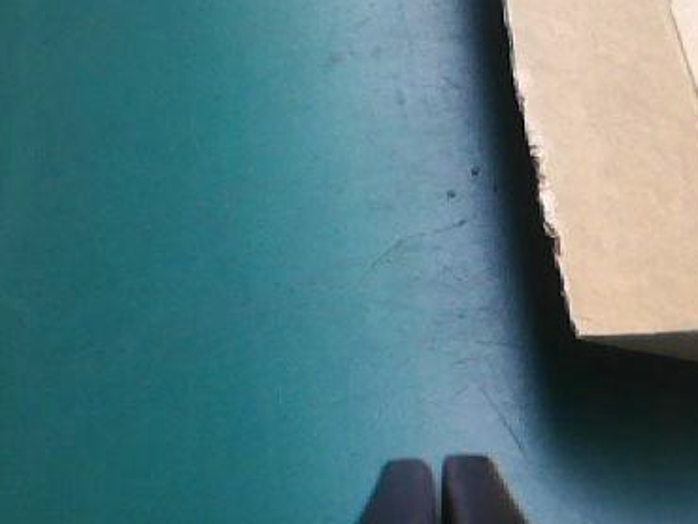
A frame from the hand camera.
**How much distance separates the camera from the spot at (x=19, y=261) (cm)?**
34.3 cm

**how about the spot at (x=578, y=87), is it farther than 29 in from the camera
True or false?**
False

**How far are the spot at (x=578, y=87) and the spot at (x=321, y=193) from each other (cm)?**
10.2 cm

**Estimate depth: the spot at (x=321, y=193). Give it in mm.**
348 mm

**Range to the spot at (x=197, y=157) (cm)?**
36.0 cm

